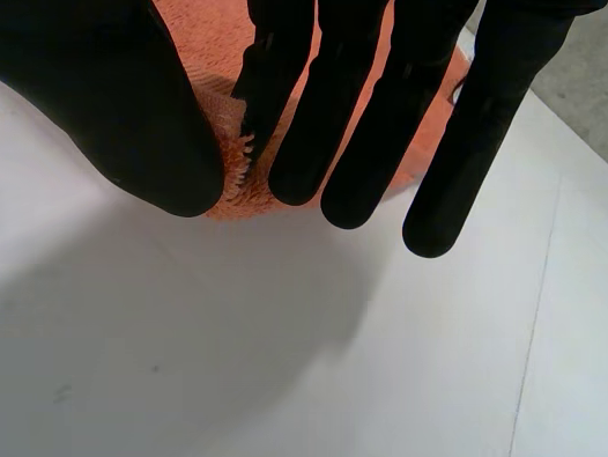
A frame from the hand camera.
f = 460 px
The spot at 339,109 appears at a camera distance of 13 cm.
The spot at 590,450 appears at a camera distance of 21 cm.
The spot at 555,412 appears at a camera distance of 21 cm.
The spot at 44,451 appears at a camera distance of 10 cm.
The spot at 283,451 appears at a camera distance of 13 cm.
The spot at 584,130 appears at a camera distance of 56 cm.
